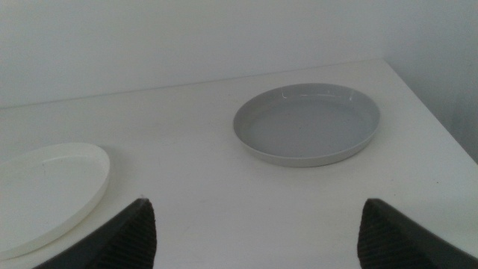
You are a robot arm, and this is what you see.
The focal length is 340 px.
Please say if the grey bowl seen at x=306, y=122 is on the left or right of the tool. right
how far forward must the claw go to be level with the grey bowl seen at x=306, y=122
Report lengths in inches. approx. 13.0 in
